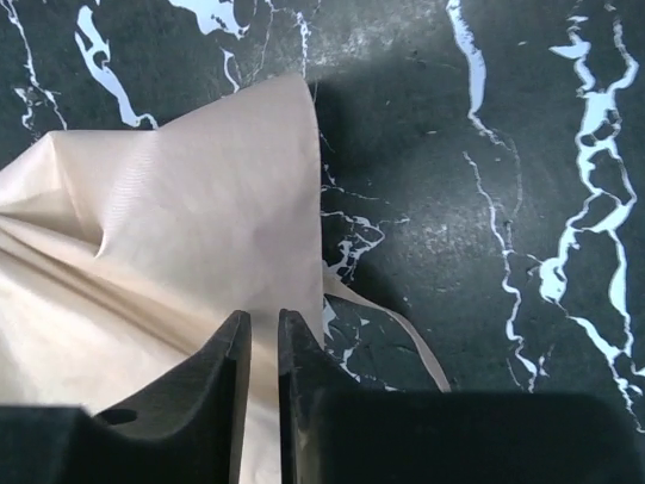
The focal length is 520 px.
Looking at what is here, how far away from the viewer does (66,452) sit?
0.032 meters

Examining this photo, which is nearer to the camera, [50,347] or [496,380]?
[50,347]

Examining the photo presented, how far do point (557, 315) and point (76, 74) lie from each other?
0.786 ft

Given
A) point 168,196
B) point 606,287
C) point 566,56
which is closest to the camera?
point 168,196

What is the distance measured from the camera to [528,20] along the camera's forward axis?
0.205 meters

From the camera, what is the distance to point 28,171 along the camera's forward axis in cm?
16.1

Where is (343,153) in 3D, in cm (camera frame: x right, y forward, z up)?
(0.9, 22.4, 3.8)

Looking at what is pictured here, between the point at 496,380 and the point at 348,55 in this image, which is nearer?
the point at 348,55

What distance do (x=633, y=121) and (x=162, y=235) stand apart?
0.187 meters

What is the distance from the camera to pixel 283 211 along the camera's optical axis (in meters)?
0.158

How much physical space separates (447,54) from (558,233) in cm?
8.9

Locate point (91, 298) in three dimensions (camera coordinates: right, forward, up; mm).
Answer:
(-72, 156, -18)

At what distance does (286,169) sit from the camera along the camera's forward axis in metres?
0.156

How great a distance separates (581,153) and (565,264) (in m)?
0.048

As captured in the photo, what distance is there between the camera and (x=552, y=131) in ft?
0.709

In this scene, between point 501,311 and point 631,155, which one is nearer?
point 631,155

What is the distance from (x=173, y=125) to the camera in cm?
15.2

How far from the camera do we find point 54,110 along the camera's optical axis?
0.747ft

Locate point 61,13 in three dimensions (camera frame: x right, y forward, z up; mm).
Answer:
(-111, 216, 97)

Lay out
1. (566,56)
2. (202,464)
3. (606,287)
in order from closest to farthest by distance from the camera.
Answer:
(202,464)
(566,56)
(606,287)

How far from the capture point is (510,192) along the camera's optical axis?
22.4 cm

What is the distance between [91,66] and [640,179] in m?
0.236

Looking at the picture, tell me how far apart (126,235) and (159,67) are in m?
0.101
